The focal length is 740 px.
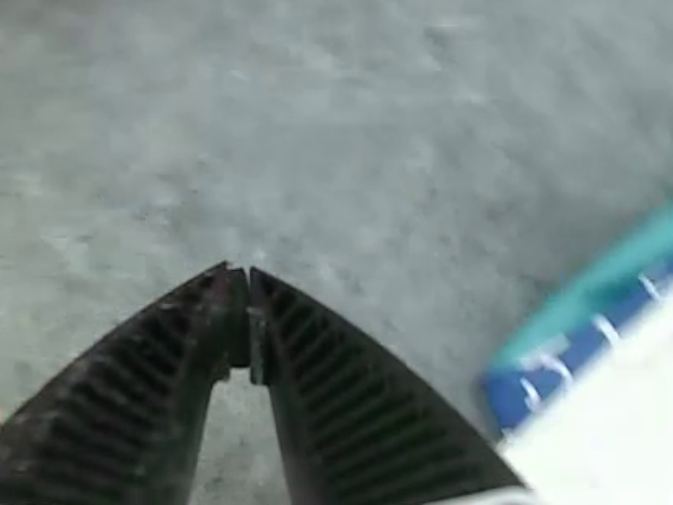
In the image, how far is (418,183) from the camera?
28.1cm

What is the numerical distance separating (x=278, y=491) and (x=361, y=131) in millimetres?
146

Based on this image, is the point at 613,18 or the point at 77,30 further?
the point at 613,18

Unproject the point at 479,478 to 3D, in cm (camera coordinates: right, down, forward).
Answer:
(1.7, 2.6, 9.1)

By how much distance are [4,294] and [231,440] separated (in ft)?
0.332

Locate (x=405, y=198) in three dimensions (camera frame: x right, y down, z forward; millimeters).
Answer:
(26, -20, 281)

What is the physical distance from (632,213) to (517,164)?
5.4 centimetres

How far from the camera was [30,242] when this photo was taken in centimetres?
25.6

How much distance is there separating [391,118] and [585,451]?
0.456 ft

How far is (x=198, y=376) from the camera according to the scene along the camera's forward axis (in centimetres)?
11.3

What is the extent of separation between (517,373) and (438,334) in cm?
3.3

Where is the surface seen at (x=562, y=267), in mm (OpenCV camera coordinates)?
(90, 5, 303)

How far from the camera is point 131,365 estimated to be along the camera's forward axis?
10.7 centimetres

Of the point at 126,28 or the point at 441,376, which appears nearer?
the point at 126,28

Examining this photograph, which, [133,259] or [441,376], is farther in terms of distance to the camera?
[441,376]

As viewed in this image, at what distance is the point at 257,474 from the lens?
29.8 cm

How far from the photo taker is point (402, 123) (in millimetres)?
273

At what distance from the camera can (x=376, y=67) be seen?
0.265 meters

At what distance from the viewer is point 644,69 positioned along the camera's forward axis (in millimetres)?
288

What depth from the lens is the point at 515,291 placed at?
0.991ft

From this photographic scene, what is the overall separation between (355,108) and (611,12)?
0.104m
